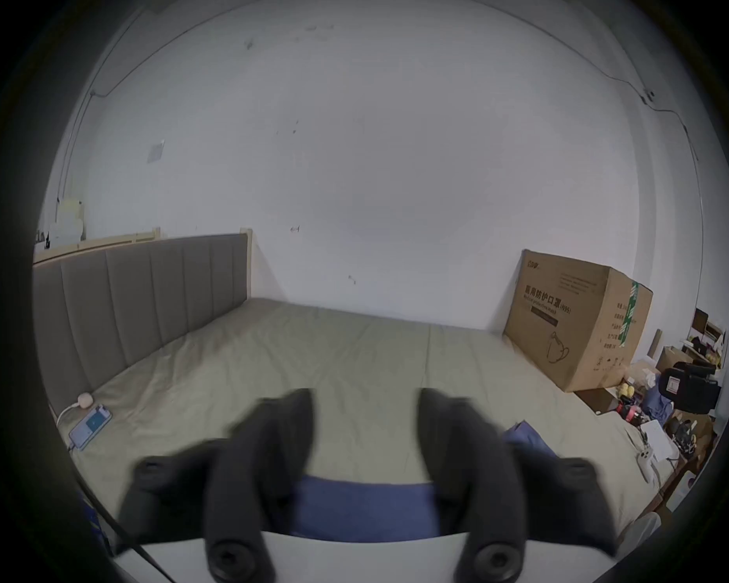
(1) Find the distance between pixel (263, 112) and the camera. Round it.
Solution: 36 inches
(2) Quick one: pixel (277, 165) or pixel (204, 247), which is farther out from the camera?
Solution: pixel (277, 165)
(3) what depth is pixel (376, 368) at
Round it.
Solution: 26 inches
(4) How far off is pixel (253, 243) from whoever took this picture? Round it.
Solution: 44 inches
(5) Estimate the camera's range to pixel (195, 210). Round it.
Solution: 42 inches
